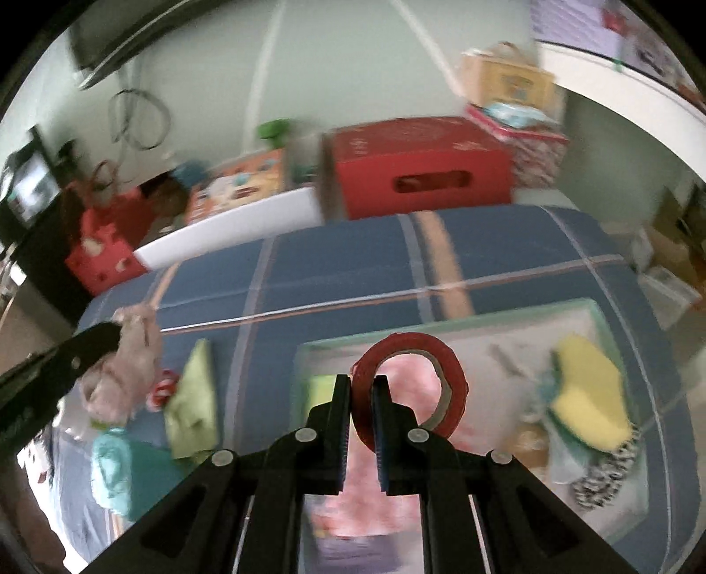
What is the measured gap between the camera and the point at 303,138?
1.868 feet

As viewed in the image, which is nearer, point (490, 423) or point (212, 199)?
point (490, 423)

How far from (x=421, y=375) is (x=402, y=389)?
0.052ft

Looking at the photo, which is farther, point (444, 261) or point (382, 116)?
point (382, 116)

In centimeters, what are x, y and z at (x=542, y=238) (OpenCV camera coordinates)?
(25.1, -9.9, 29.6)

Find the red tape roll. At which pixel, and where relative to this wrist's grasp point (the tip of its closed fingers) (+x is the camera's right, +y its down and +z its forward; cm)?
(413, 384), offset (3.7, 1.4, 5.0)

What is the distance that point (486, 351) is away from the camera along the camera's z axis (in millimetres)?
225

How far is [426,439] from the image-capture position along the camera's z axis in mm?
77

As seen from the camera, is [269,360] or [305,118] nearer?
[269,360]

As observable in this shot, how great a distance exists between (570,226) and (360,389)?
404 millimetres

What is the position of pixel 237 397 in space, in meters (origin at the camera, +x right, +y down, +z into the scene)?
(-0.120, 0.086, 0.245)

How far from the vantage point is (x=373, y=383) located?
0.114 metres

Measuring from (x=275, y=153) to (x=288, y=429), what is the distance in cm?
51.7

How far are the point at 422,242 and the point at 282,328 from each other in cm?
19.6

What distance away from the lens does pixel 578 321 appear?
215 millimetres

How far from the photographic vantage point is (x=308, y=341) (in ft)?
0.885

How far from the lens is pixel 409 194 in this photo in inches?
17.26

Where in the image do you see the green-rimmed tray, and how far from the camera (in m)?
(508, 342), 0.224 m

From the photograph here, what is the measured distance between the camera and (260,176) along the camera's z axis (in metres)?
0.461
